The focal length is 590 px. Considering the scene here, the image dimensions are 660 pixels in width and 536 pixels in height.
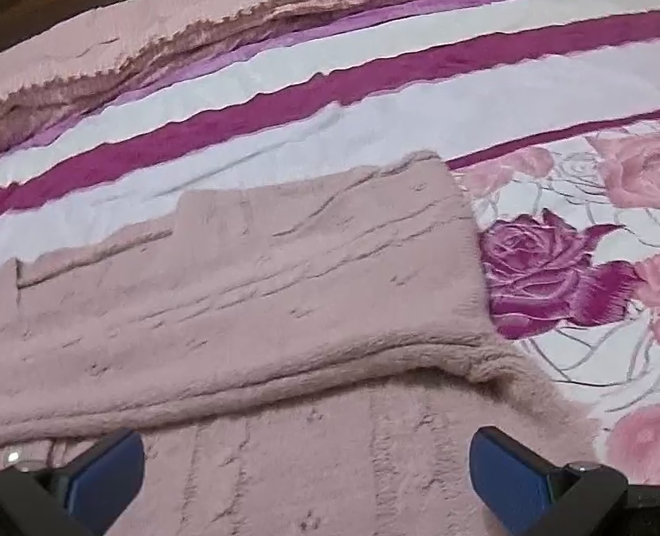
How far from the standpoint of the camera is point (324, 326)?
246mm

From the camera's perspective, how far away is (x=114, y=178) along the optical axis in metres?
0.565

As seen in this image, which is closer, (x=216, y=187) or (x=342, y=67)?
(x=216, y=187)

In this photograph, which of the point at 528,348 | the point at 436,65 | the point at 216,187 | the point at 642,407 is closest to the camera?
the point at 642,407

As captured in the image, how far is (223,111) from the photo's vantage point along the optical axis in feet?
2.265

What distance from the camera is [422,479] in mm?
177

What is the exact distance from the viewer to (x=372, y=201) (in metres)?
0.329

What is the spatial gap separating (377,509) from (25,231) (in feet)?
1.519

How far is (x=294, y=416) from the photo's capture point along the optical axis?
21.8 cm

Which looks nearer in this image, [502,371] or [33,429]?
[502,371]

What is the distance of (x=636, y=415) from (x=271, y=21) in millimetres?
1083

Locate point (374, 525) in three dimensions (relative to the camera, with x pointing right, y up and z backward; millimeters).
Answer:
(14, -77, -165)

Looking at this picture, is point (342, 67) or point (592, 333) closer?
point (592, 333)

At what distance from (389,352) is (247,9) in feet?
3.379

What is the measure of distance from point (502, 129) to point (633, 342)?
23.6cm

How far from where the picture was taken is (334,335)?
236 mm

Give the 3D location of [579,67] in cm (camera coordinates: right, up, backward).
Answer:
(23.3, 18.7, -49.6)

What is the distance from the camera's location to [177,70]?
107.1 centimetres

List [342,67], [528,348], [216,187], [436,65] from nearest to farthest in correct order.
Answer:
1. [528,348]
2. [216,187]
3. [436,65]
4. [342,67]

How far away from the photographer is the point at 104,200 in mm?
509

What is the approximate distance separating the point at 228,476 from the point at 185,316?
11.4 cm

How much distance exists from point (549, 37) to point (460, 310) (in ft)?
1.767

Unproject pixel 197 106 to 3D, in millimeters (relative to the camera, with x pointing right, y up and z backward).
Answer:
(-174, 216, -758)
